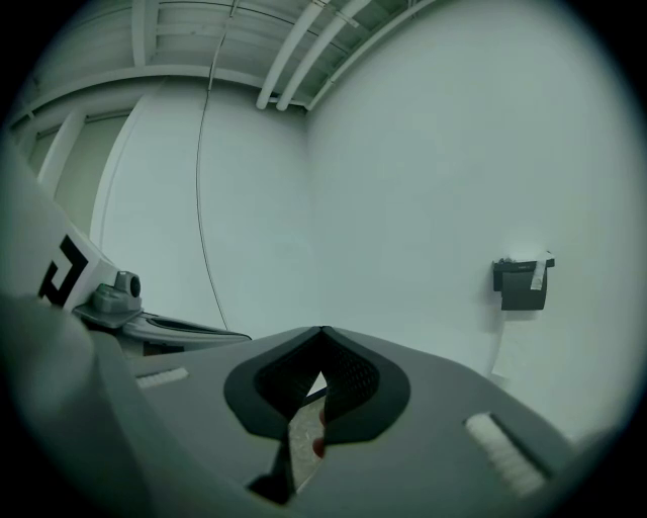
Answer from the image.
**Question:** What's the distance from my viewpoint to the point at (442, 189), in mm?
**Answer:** ~454 millimeters

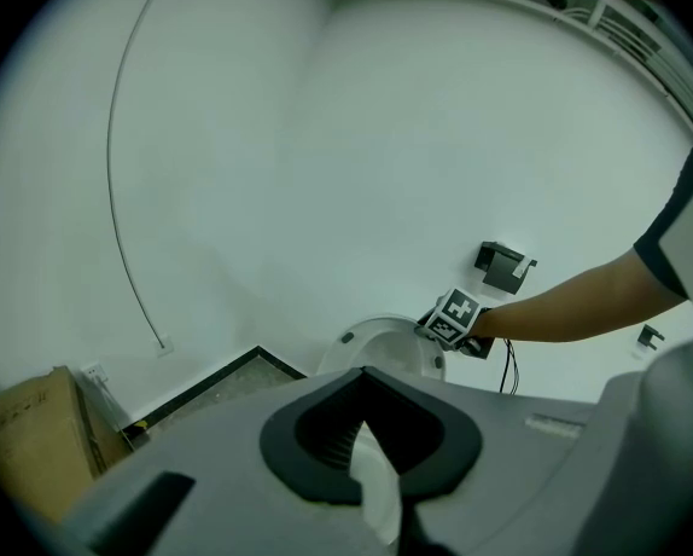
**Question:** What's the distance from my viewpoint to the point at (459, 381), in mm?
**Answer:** ~664 millimeters

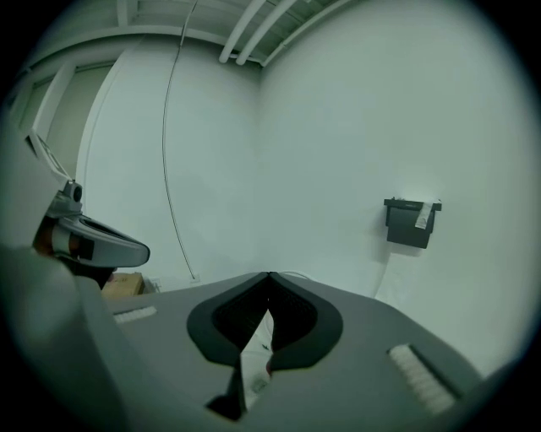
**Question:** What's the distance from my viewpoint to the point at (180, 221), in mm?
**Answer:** ~856 millimeters

